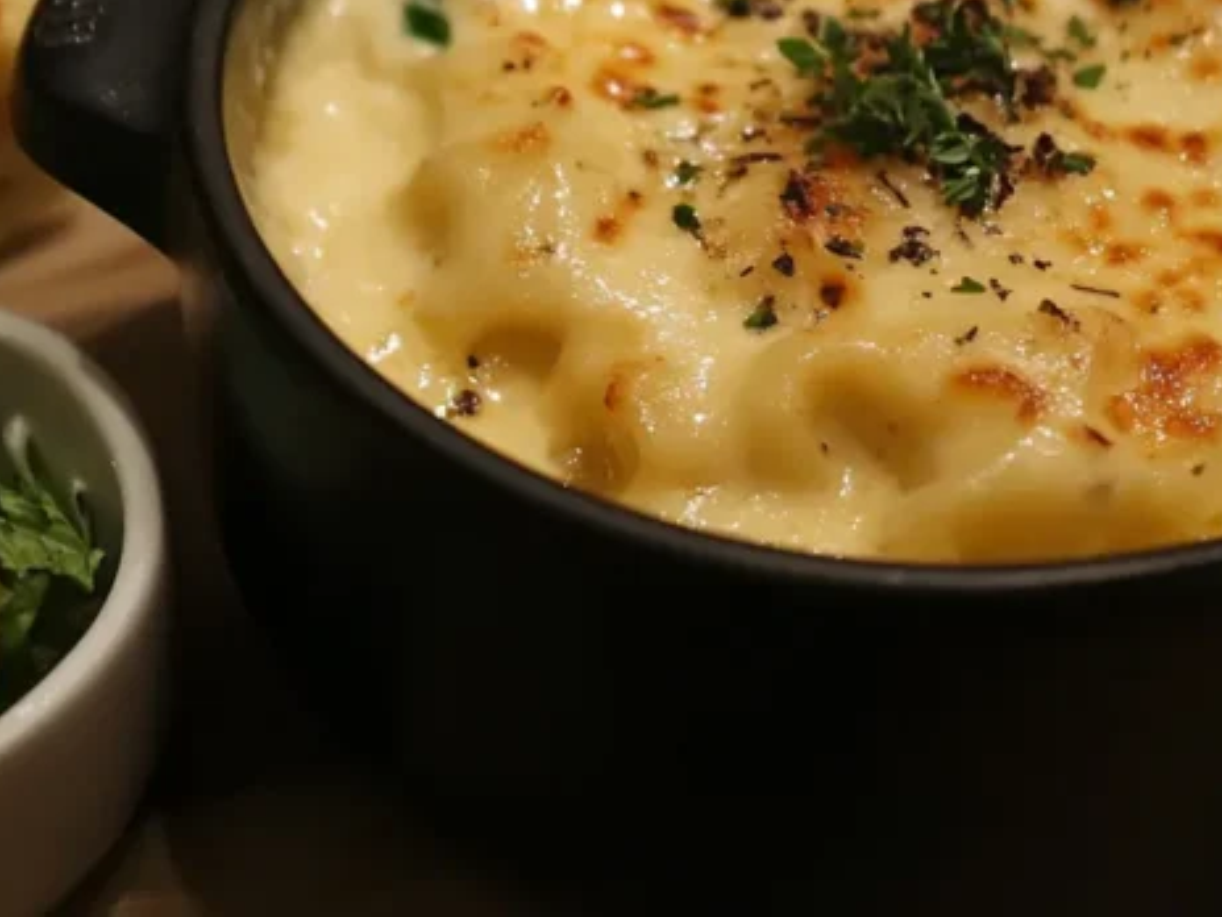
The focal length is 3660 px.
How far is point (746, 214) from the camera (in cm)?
39.9
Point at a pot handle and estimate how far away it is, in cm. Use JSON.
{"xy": [119, 54], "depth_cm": 40.4}
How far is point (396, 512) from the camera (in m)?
0.359
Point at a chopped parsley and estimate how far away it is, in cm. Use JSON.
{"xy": [915, 96], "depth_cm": 41.0}
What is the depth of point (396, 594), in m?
0.367
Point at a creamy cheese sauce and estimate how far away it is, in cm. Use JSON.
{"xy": [928, 167], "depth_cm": 40.7}
